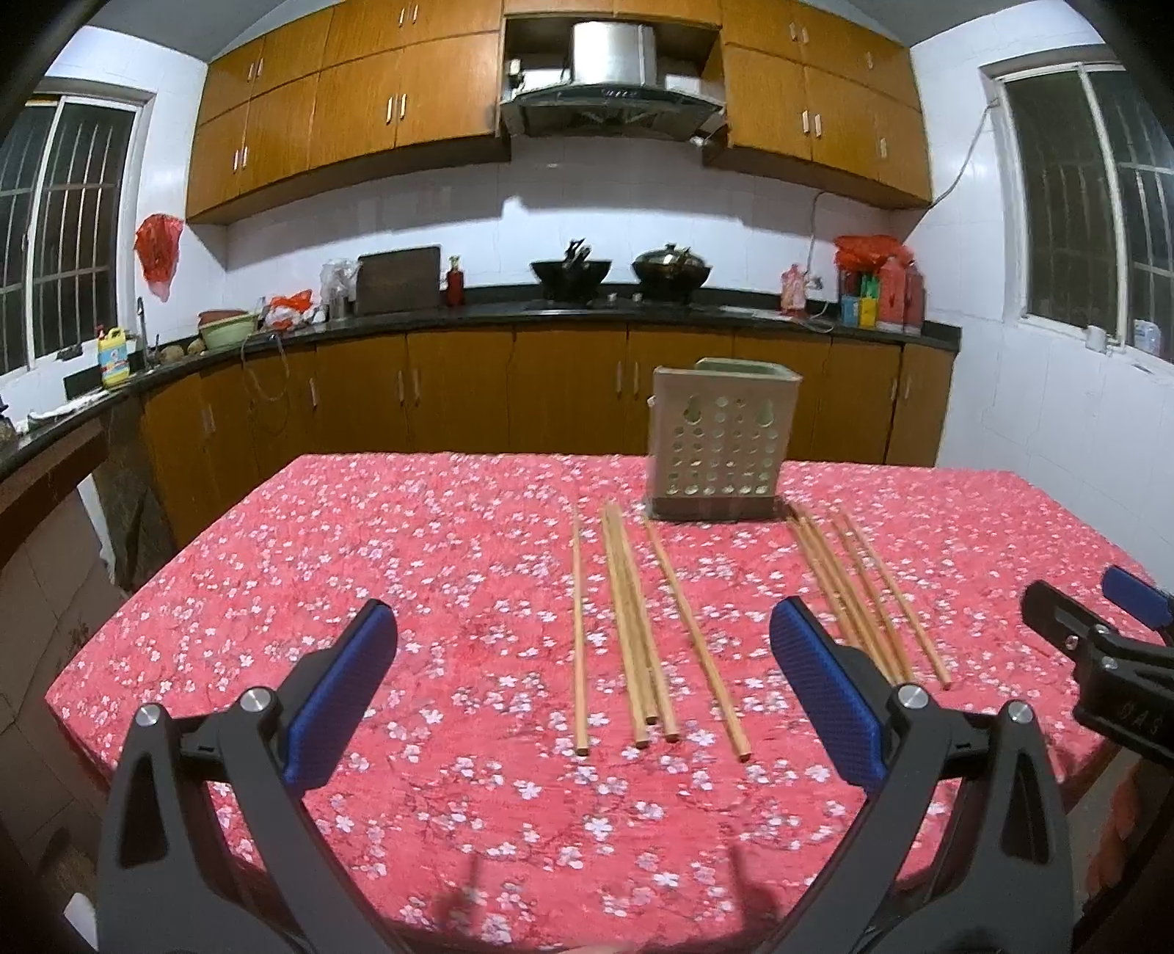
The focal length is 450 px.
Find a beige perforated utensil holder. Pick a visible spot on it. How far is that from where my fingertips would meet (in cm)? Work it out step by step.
Where the fingertips would meet: at (584, 596), depth ≈ 13.1 cm
Beige perforated utensil holder: at (715, 439), depth ≈ 39.0 cm
Ahead = object depth - fingertip depth = 39.0 - 13.1 = 25.9 cm
Right of the fingertips ≈ 11.6 cm
Down from the fingertips ≈ -6.9 cm
Straight-line distance = √(ahead² + right² + down²) = √(25.9² + 11.6² + (-6.9)²) = 29.2 cm
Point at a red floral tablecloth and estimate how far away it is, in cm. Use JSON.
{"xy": [366, 587], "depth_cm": 31.4}
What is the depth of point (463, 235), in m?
1.772
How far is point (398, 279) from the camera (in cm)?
177.5
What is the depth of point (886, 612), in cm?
27.6
